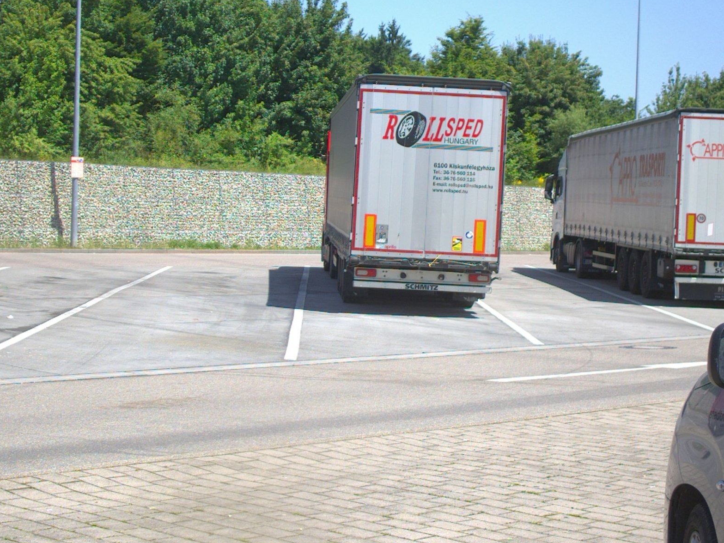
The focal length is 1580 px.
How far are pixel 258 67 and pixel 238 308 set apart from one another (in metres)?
32.2

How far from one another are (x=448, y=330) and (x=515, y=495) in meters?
15.6

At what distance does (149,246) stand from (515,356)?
2932cm

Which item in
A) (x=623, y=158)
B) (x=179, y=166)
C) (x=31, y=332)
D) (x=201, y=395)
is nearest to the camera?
(x=201, y=395)

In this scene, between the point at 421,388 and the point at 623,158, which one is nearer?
the point at 421,388

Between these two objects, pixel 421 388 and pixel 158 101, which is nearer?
pixel 421 388

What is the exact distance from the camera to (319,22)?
6086 cm

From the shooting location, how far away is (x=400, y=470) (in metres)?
9.44

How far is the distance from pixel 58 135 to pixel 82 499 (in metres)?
44.3

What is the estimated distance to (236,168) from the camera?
179ft

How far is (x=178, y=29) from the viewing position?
186ft

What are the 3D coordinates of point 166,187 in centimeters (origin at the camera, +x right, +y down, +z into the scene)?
(-634, -270, 5112)

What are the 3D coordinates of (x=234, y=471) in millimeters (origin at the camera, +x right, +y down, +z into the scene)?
(-729, 1134, 9034)

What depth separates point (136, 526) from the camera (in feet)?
24.5

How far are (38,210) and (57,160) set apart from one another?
5.98 ft

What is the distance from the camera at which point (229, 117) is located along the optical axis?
57.1 metres

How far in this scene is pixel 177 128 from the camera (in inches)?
2148

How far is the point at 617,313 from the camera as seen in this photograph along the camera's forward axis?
2946 centimetres

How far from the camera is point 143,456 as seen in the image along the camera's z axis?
10.3 m

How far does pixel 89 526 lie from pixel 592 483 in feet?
10.2

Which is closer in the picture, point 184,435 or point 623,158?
point 184,435

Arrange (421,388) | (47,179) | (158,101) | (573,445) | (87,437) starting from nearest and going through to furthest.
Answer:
(573,445), (87,437), (421,388), (47,179), (158,101)

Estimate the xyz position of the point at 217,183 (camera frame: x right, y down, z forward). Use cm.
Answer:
(-480, -291, 5268)
